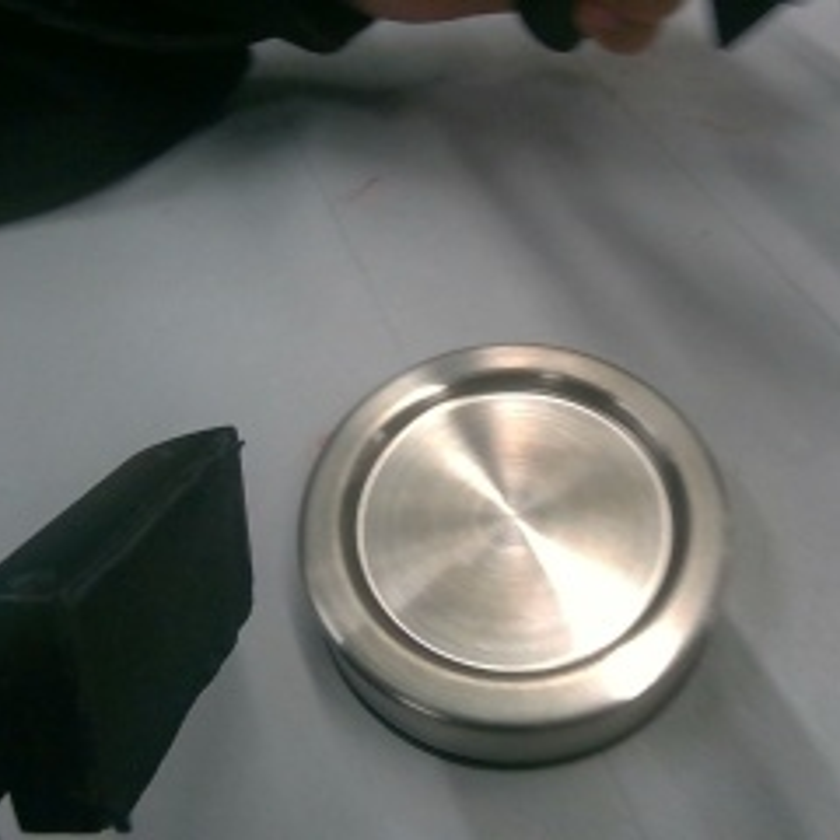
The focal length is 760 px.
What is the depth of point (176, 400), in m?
0.165
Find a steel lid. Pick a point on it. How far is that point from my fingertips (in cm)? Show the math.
Where the fingertips would meet: at (562, 463), depth ~ 11.2 cm
Steel lid: at (516, 509), depth ~ 12.8 cm
Ahead = object depth - fingertip depth = 12.8 - 11.2 = 1.6 cm
Right of the fingertips ~ -0.7 cm
Down from the fingertips ~ 0.9 cm
Total distance = sqrt(ahead**2 + right**2 + down**2) = sqrt(1.6**2 + (-0.7)**2 + 0.9**2) = 2.0 cm
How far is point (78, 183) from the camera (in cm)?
20.2
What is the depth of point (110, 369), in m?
0.170
